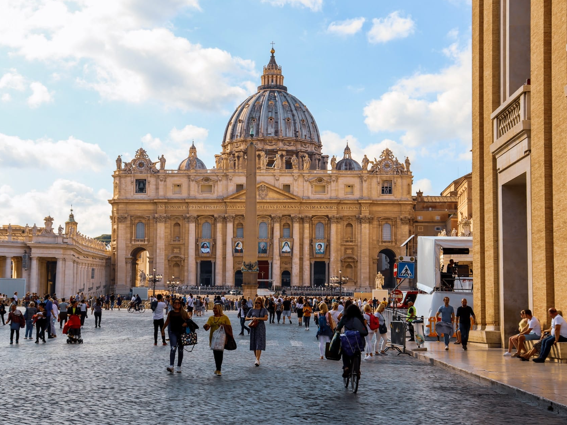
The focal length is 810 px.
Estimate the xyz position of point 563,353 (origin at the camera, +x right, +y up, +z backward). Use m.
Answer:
(4.81, -2.43, -13.99)

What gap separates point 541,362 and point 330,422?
6881mm

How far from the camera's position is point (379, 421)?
8.90 meters

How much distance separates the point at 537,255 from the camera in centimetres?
1535

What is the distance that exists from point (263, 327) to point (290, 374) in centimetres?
217

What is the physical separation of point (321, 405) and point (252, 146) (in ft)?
109

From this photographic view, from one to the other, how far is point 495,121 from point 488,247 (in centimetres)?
289

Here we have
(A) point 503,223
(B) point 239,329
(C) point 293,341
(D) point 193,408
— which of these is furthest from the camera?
(B) point 239,329

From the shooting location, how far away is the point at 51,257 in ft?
231

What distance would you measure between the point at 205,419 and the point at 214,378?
4.10m

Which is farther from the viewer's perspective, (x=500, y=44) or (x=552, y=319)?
(x=500, y=44)

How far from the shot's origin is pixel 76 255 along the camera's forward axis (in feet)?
246

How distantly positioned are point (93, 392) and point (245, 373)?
3356mm

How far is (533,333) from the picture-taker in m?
15.0

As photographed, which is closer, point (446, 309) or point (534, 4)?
point (534, 4)

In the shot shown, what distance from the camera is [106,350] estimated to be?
18.7 meters

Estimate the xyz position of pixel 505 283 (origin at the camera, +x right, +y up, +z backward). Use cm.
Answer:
(482, -153, -1764)

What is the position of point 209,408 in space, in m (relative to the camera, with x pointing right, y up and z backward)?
(-0.89, -2.35, -9.70)

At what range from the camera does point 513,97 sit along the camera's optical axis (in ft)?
55.2

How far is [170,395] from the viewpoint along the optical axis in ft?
35.5

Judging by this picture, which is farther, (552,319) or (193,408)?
(552,319)

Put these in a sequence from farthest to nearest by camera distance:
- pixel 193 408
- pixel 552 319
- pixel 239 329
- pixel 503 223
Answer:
pixel 239 329 > pixel 503 223 > pixel 552 319 > pixel 193 408

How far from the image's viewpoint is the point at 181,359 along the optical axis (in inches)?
542
